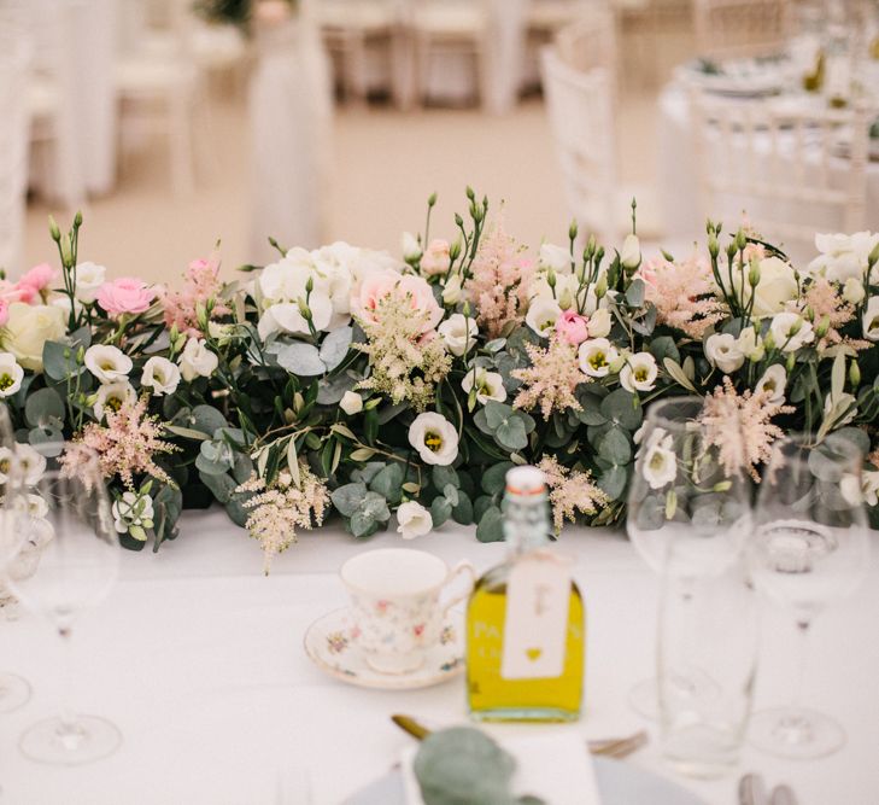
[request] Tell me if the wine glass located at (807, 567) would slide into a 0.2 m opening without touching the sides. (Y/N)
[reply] Y
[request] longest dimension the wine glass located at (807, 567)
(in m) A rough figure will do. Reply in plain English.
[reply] Around 0.2 m, longest side.
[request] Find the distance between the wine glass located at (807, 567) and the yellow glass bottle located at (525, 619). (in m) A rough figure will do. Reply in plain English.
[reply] Looks like 0.2 m.
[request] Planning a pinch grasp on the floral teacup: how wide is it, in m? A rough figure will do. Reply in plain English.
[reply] roughly 0.1 m
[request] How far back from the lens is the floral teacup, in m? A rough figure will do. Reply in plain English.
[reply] I'd say 1.3 m.
